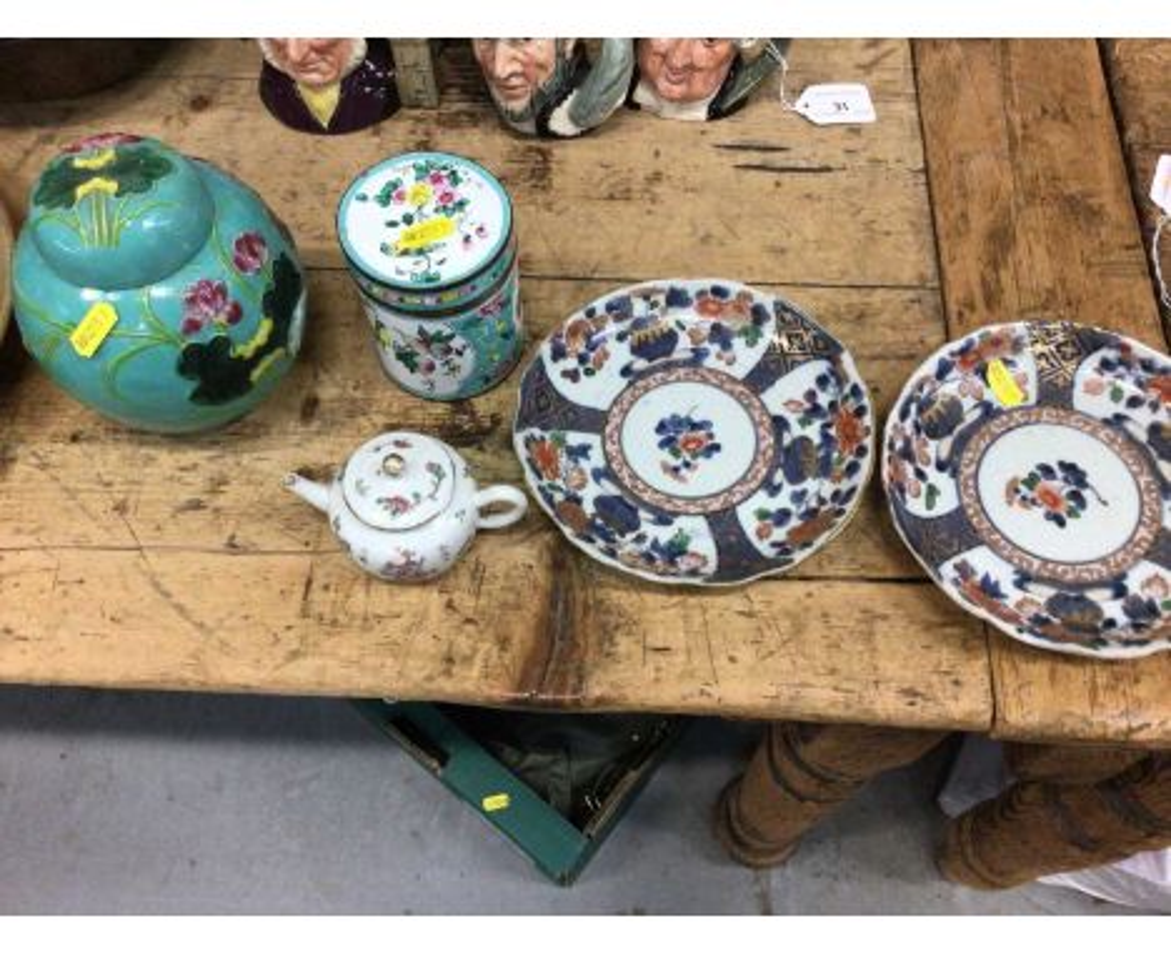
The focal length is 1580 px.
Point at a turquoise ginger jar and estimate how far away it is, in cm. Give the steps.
Pixel: (156, 286)
Edges: (43, 171), (263, 396)
Size in the image = √((263 − 43)² + (396 − 171)²) = 315 px
Actual size ≈ 18.9 cm
Distance = focal length × actual size / size in the image = 1580 × 18.9 / 315 = 94.8 cm
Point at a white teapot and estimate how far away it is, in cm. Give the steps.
Pixel: (409, 506)
Edges: (286, 486), (524, 514)
Size in the image = √((524 − 286)² + (514 − 486)²) = 240 px
Actual size ≈ 14.8 cm
Distance = focal length × actual size / size in the image = 1580 × 14.8 / 240 = 97.4 cm
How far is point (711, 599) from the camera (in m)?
1.005
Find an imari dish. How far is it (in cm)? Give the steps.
Pixel: (694, 431)
Edges: (519, 411), (871, 454)
Size in the image = √((871 − 519)² + (454 − 411)²) = 355 px
Actual size ≈ 23.9 cm
Distance = focal length × actual size / size in the image = 1580 × 23.9 / 355 = 106.4 cm
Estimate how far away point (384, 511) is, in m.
0.969
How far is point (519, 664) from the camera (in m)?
0.984
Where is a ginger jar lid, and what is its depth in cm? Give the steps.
Pixel: (118, 211)
Edges: (28, 218), (213, 203)
Size in the image = √((213 − 28)² + (218 − 203)²) = 186 px
Actual size ≈ 10.9 cm
Distance = focal length × actual size / size in the image = 1580 × 10.9 / 186 = 92.6 cm
